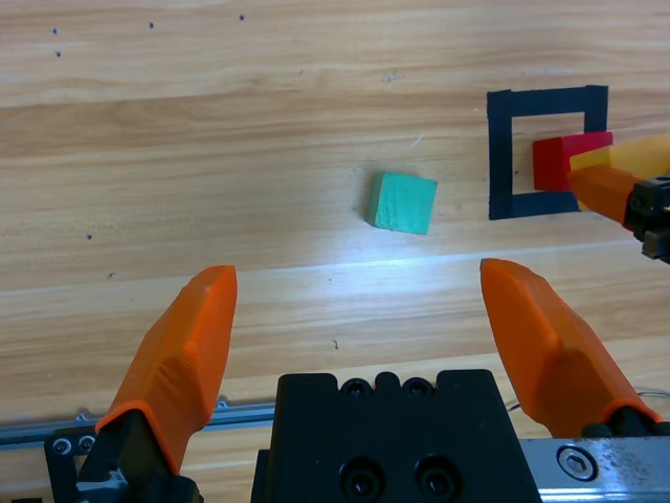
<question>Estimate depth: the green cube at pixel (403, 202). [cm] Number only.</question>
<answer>30</answer>
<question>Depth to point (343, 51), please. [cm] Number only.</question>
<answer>32</answer>
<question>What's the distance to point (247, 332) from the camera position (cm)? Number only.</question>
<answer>35</answer>
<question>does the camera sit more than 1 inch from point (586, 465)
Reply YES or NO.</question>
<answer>YES.</answer>
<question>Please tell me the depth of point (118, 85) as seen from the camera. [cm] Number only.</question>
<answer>31</answer>
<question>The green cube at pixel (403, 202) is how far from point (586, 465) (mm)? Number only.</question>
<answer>243</answer>
